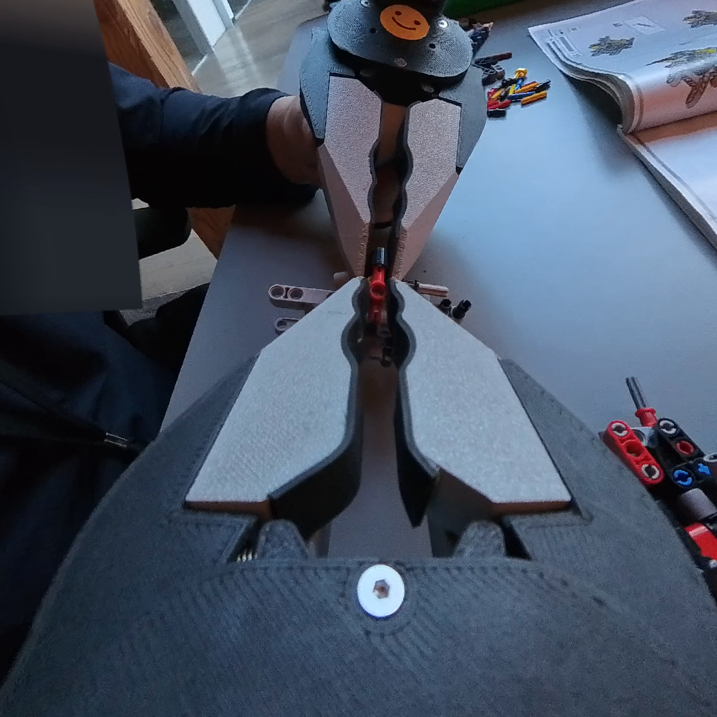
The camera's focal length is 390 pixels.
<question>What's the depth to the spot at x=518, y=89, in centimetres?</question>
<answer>Somewhere near 34.3 cm.</answer>
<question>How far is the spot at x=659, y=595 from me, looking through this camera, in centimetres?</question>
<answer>It's about 5.4 cm away.</answer>
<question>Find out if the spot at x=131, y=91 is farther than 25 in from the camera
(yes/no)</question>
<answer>no</answer>
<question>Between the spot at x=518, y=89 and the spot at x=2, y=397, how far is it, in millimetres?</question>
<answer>Around 463 mm.</answer>
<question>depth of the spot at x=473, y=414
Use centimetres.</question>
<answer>The camera is 8.1 cm from the spot at x=473, y=414.</answer>
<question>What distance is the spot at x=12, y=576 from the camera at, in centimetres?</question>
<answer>About 23.0 cm.</answer>
